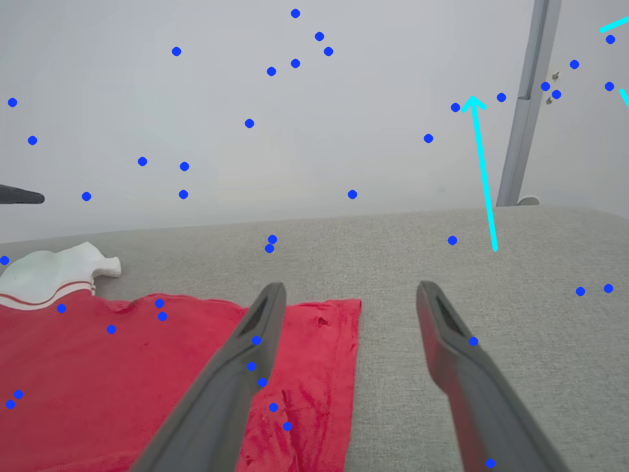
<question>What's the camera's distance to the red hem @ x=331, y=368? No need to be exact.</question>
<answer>236 millimeters</answer>
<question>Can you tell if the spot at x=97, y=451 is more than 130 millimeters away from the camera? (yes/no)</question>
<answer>yes</answer>
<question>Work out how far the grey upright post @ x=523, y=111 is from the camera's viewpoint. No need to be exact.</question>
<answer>514 millimeters</answer>
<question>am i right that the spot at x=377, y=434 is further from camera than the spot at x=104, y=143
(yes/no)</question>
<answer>no</answer>
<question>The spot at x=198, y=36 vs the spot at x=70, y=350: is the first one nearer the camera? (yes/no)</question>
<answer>no</answer>
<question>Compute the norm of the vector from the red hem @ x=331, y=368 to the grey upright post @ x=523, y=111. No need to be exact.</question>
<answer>539 millimeters</answer>
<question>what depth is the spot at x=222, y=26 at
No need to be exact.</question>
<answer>455 millimeters</answer>
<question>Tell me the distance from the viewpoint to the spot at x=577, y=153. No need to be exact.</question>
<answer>560 millimeters</answer>
